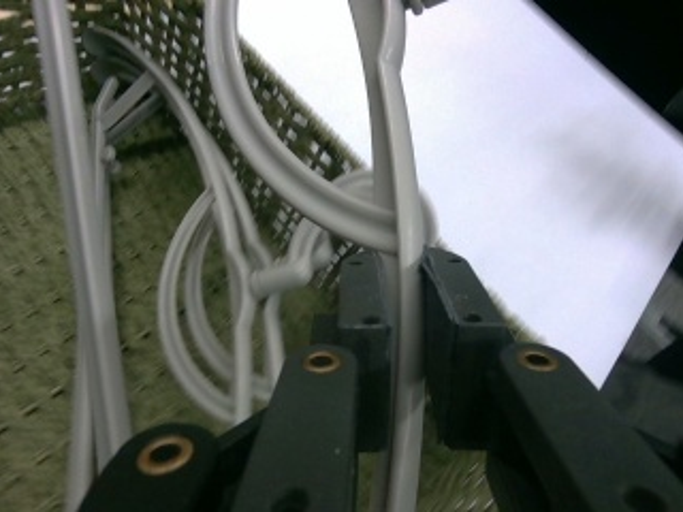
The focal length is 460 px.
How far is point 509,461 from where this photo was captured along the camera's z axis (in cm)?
6.6

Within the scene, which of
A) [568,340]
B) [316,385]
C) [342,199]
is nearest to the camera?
[316,385]

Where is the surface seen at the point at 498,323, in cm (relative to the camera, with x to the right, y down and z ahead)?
(2.6, 1.1, 7.4)

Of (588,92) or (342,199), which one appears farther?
(588,92)

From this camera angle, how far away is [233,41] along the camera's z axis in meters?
0.10

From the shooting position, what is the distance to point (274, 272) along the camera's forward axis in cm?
21.6

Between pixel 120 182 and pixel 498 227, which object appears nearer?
pixel 120 182

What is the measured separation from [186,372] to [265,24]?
0.36 m

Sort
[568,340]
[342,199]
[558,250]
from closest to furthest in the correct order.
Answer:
1. [342,199]
2. [568,340]
3. [558,250]

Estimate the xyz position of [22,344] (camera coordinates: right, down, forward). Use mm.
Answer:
(-167, 46, 249)

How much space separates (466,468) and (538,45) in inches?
23.23

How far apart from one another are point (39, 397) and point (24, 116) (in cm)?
18.4

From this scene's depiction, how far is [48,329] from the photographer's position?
0.26 m

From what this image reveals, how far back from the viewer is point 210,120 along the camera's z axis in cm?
30.1

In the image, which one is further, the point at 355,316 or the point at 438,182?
the point at 438,182

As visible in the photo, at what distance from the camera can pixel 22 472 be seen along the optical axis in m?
0.23

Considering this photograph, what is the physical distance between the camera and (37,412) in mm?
237

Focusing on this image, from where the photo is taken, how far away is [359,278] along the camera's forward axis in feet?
0.30

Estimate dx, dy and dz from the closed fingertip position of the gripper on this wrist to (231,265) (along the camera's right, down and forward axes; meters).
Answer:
(-0.068, -0.003, 0.115)

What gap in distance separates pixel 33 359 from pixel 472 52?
1.799 feet

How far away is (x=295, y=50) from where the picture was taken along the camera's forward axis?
1.495ft

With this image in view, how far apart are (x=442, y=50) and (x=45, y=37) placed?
1.714ft

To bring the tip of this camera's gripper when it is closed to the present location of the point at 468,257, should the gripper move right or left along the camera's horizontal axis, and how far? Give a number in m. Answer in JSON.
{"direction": "right", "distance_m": 0.097}

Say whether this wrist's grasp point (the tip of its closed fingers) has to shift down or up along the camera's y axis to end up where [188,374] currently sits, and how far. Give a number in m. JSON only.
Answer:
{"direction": "down", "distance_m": 0.052}

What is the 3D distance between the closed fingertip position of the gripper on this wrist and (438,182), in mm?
340

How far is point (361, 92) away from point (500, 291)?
0.23 m

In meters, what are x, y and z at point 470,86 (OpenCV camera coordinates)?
(0.150, -0.197, 0.530)
